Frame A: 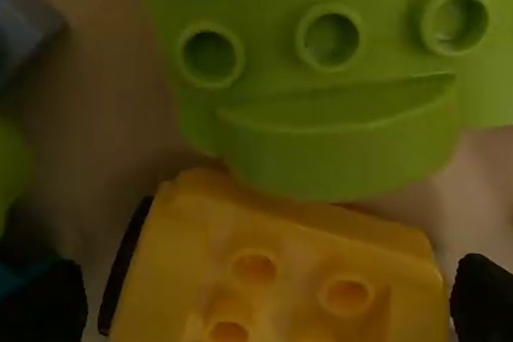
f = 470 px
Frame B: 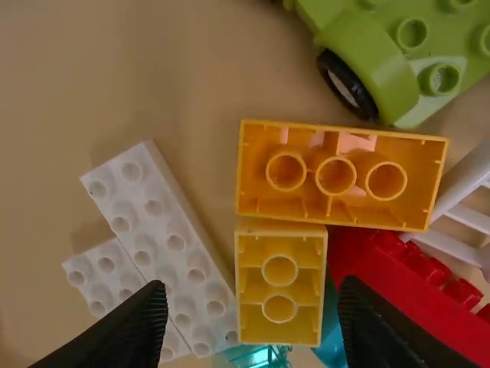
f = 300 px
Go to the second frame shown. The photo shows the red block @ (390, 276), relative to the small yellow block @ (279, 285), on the right.
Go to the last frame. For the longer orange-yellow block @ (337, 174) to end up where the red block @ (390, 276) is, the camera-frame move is 19 mm to the right, 35 mm down and 1 mm forward.
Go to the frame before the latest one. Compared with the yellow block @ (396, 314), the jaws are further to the left in the image.
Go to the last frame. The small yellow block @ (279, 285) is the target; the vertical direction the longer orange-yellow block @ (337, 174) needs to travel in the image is down.
